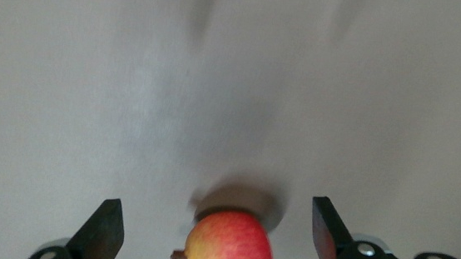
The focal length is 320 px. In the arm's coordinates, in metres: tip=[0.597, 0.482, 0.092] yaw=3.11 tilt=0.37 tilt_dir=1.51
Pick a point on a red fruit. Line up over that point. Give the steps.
Red fruit: at (226, 251)
Going straight down, the gripper lands at: (224, 110)
Gap right in the picture ≈ 0.001 m
Gap up in the picture ≈ -0.093 m
Picture right, in the arm's axes = (cos(yaw), sin(yaw)) = (cos(3.11), sin(3.11)) = (-1.000, 0.032)
Picture up, in the arm's axes = (-sin(yaw), cos(yaw)) = (-0.032, -1.000)
Move = gap right * picture right + gap up * picture up = 0.001 * (-1.000, 0.032) + (-0.093) * (-0.032, -1.000) = (0.002, 0.093) m
Goal = tip + move = (0.597, 0.482) + (0.002, 0.093) = (0.599, 0.575) m
Length of the move = sqrt(0.002^2 + 0.093^2) = 0.093 m
Lined up to begin with (within 0.02 m)? 0.093 >= 0.02, so no
